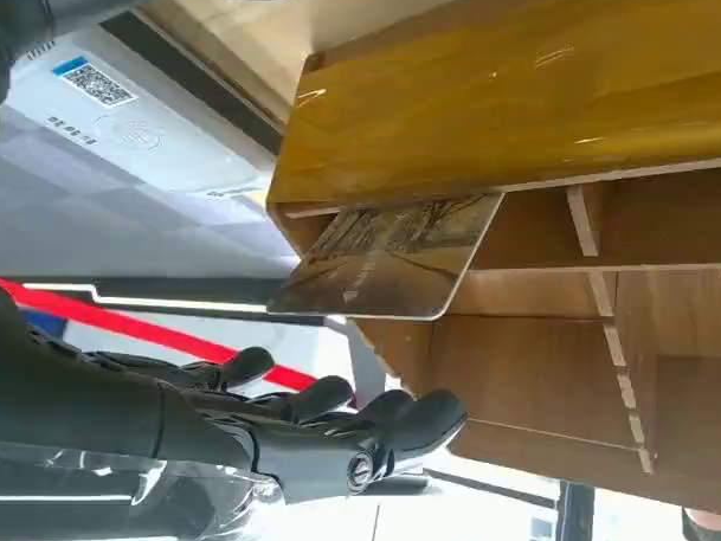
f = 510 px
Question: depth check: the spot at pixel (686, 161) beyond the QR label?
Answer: No.

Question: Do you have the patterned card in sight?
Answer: Yes.

